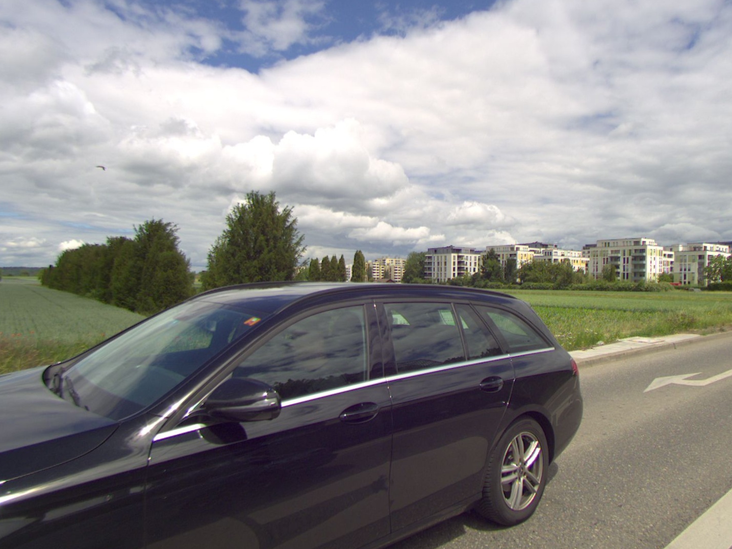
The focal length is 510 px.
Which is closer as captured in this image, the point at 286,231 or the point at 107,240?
the point at 286,231

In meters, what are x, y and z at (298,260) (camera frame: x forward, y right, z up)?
(18.62, -2.51, 0.49)

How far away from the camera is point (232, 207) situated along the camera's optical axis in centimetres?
1717

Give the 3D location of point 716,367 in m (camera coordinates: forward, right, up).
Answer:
(8.62, 6.04, -1.54)

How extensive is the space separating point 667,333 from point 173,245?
26.4 metres

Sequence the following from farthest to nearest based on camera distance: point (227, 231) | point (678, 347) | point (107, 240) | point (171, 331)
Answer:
point (107, 240)
point (227, 231)
point (678, 347)
point (171, 331)

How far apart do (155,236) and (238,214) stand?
15737 mm

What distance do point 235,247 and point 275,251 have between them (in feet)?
4.47

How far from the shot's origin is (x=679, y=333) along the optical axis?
12795mm

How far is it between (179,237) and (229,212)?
53.9ft

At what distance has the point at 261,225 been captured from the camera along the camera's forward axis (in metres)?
17.9

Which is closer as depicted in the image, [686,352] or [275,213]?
[686,352]

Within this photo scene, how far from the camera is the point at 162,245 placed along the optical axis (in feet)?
97.9

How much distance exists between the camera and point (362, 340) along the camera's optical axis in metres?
4.22

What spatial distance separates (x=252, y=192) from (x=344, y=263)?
13.0 metres

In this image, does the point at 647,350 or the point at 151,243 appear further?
the point at 151,243

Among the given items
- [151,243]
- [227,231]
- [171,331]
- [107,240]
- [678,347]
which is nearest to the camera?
[171,331]

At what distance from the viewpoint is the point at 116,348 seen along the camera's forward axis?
308 cm

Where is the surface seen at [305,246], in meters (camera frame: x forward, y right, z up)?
(18.46, -2.26, 0.98)

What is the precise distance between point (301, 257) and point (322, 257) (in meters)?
13.0

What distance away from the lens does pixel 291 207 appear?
17.8 metres

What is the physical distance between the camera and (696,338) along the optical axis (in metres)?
12.1

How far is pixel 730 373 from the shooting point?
315 inches
